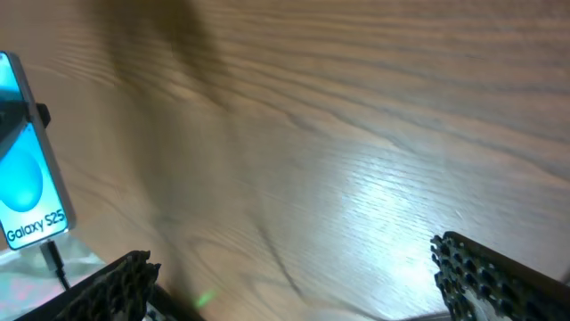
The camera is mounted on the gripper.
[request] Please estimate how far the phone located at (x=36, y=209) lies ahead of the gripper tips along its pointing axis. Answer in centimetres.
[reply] 11 centimetres
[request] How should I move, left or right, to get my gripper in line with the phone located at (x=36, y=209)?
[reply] left
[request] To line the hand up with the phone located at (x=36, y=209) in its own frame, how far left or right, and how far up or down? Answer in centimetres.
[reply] left 19 centimetres; down 5 centimetres
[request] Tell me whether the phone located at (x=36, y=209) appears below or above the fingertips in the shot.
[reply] above
